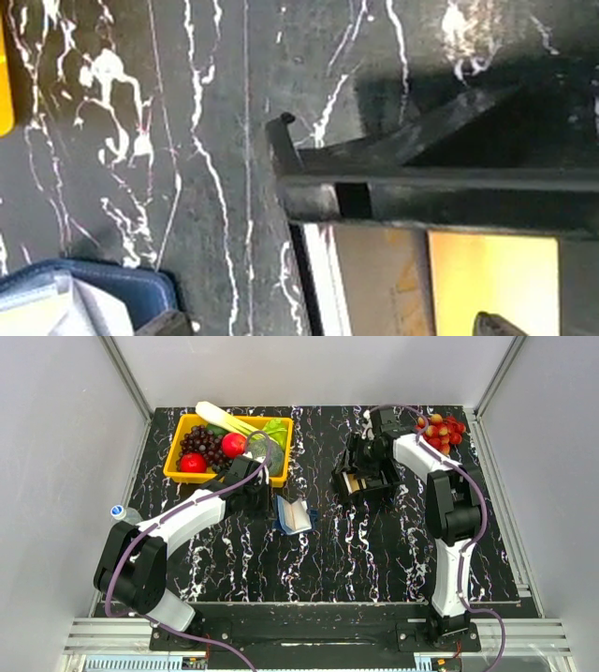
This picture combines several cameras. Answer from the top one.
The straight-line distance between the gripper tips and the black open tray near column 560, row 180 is 2 inches.
